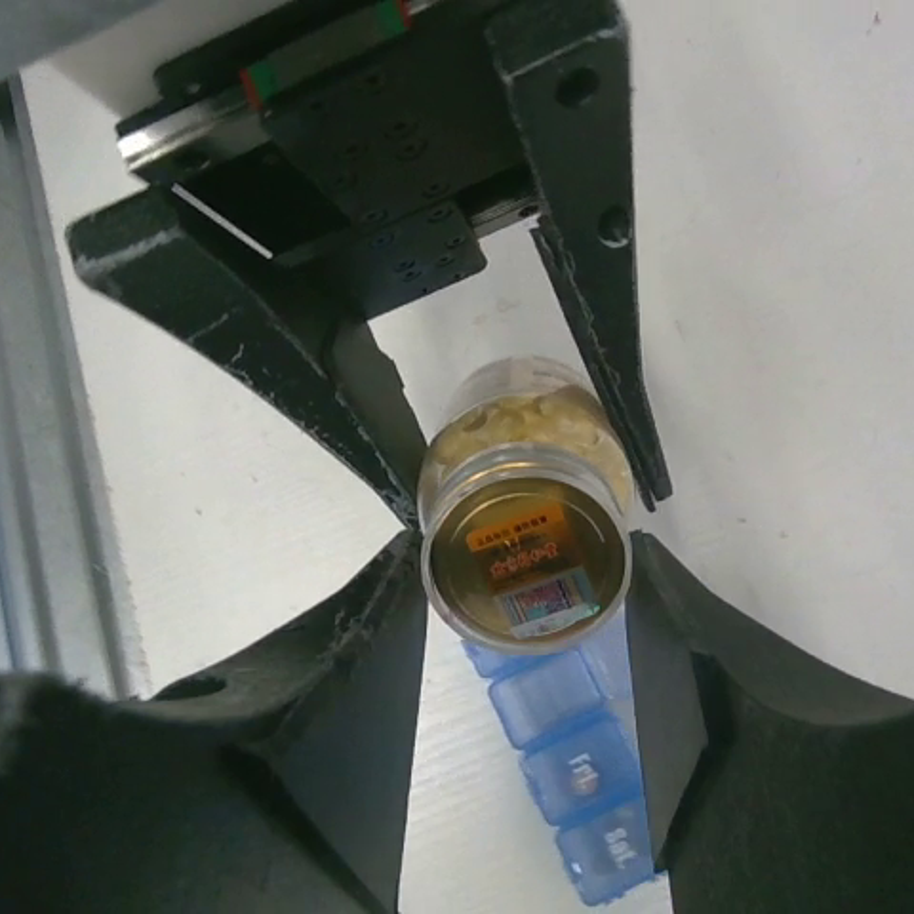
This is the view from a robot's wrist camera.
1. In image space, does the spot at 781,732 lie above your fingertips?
No
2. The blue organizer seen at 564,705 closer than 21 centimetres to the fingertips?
Yes
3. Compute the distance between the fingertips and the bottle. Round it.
Around 2 centimetres
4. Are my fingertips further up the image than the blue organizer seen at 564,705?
Yes
